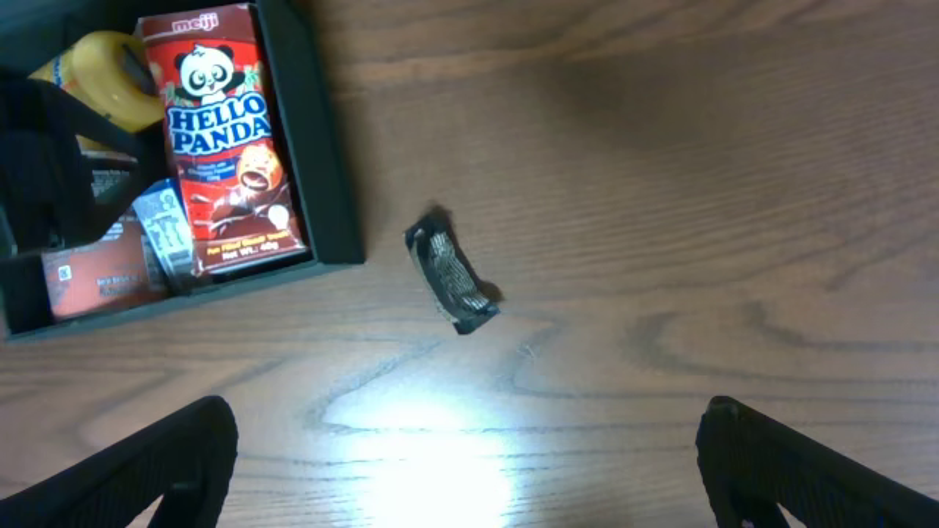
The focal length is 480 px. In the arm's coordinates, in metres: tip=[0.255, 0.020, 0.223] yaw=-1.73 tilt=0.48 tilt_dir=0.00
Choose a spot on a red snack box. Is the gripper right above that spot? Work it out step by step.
Red snack box: at (203, 52)
Going straight down, the gripper lands at: (495, 326)
Offset right in the image: about -0.155 m
Offset up in the image: about 0.152 m
Image right, in the arm's axes = (cos(yaw), sin(yaw)) = (cos(-1.73), sin(-1.73)) = (-0.159, -0.987)
Image up, in the arm's axes = (-sin(yaw), cos(yaw)) = (0.987, -0.159)
Move = offset right * image right + offset up * image up = -0.155 * (-0.159, -0.987) + 0.152 * (0.987, -0.159) = (0.175, 0.129) m
Goal = tip + move = (0.255, 0.020) + (0.175, 0.129) = (0.430, 0.149) m
Length of the move = sqrt(0.175^2 + 0.129^2) = 0.217 m
Lined up (within 0.02 m)? 0.217 >= 0.02, so no
